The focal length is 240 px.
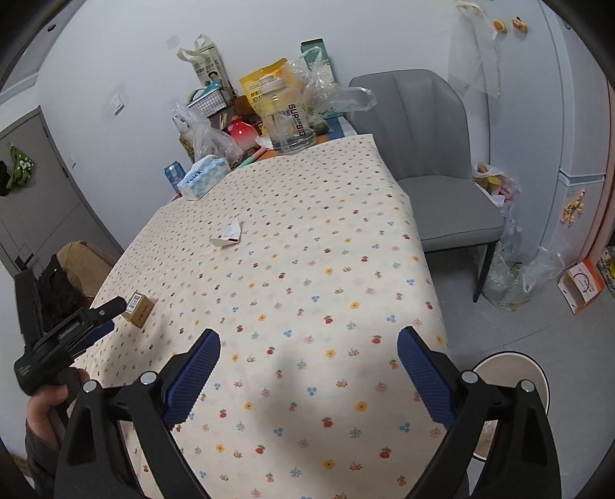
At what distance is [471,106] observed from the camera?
72.4cm

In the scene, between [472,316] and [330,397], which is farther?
[472,316]

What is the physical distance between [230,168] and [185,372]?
2.174 feet

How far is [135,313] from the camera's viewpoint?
0.27 metres

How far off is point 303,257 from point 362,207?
0.11 meters

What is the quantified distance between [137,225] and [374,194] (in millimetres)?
1681

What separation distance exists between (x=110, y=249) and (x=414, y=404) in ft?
7.05

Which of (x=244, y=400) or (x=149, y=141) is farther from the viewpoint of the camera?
(x=149, y=141)

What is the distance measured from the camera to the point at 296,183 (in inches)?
16.63

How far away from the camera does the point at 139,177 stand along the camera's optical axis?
3.628 ft

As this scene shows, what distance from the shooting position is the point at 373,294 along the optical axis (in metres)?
0.20

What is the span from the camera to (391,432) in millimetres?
119

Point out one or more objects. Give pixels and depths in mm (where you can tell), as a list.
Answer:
- large clear bottle (286, 115)
- grey chair (434, 169): 835 mm
- round bin (517, 370)

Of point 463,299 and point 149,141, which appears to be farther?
point 149,141

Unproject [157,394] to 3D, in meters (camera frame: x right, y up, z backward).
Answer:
(-0.053, -0.046, -0.061)

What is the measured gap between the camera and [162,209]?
682 millimetres

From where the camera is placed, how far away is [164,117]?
0.87m

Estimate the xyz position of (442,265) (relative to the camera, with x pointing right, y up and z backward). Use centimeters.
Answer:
(66.5, -1.2, -103.3)
